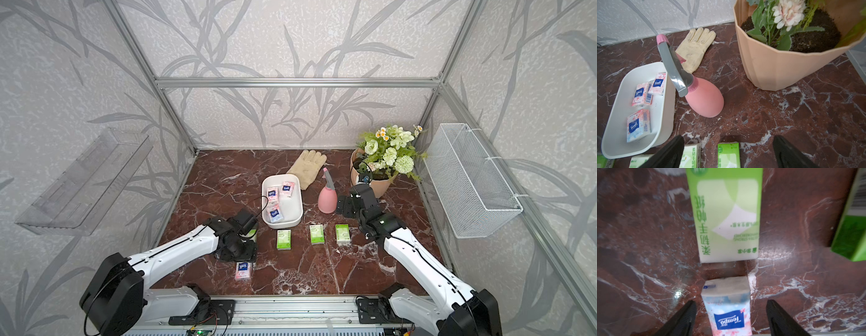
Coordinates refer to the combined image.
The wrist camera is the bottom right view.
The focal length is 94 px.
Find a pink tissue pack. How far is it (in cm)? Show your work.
Position in the image: (726, 307)
Opposite edges: (705, 307), (750, 305)
Apparent size = sqrt((750 - 705)^2 + (307 - 305)^2) = 45 px
Physical size: about 5.1 cm
Distance from the camera = focal length * physical size / apparent size = 94 * 5.1 / 45 = 10.7 cm
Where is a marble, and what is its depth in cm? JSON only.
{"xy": [640, 241], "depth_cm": 10.1}
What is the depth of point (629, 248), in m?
0.10
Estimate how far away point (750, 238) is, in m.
0.07
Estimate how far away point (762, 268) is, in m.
0.12
